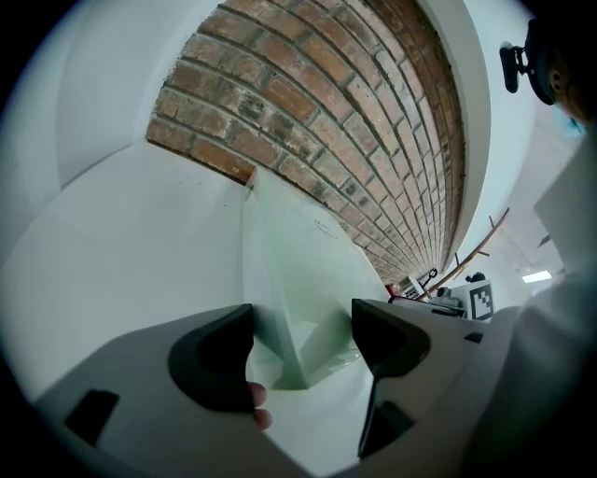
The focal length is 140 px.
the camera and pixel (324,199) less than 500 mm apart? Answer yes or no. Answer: Yes
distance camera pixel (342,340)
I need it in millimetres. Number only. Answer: 83
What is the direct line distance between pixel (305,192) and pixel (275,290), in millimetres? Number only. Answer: 309
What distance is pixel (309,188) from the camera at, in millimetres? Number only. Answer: 352
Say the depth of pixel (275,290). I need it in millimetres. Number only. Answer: 88
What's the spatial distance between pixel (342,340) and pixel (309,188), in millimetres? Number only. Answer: 333
